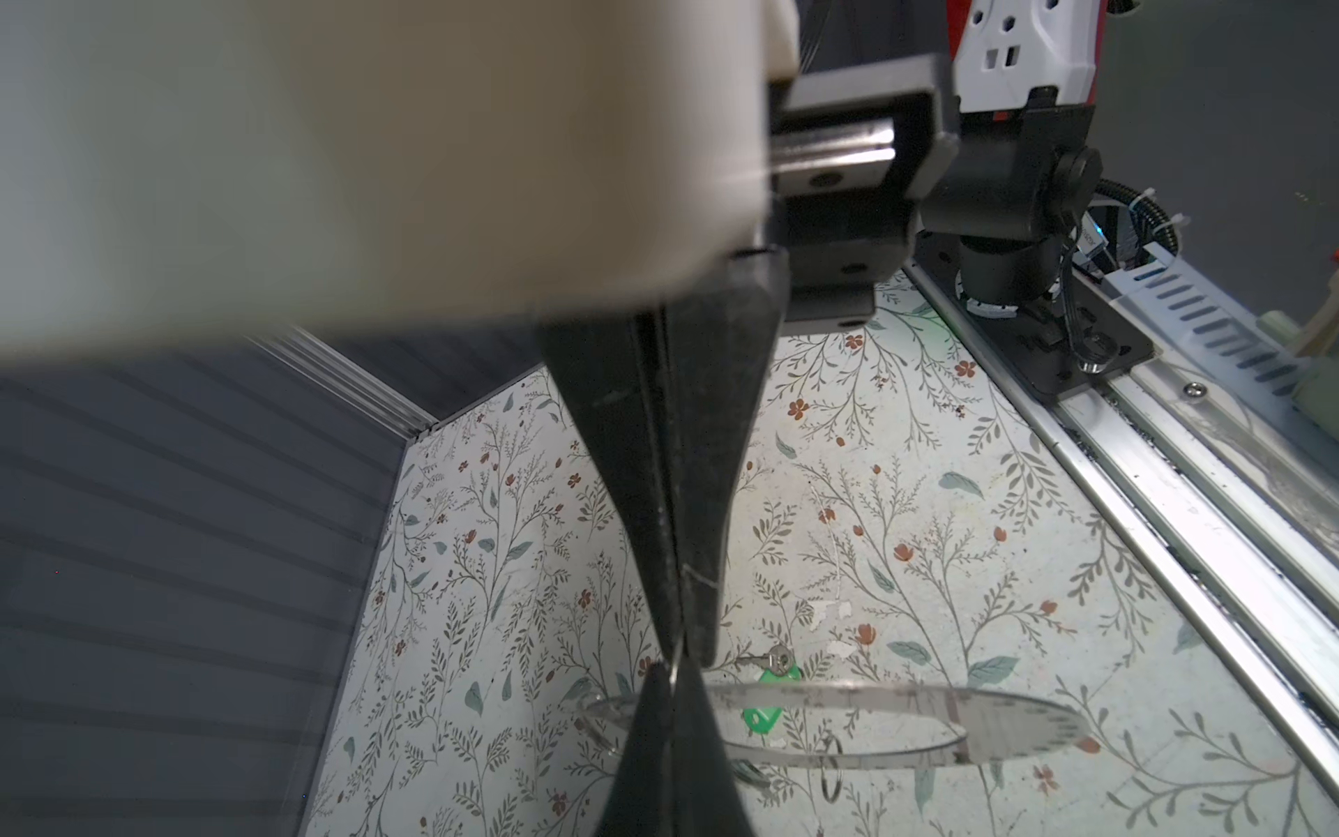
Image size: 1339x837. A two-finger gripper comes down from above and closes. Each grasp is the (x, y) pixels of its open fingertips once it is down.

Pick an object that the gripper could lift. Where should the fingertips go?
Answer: [[820, 731], [829, 794]]

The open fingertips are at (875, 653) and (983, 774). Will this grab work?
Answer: Yes

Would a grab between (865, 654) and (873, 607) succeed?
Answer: No

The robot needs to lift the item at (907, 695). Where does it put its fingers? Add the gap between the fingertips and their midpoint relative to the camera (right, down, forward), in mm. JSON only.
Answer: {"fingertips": [[925, 663], [934, 737]], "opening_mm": 30, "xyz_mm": [129, 130, 233]}

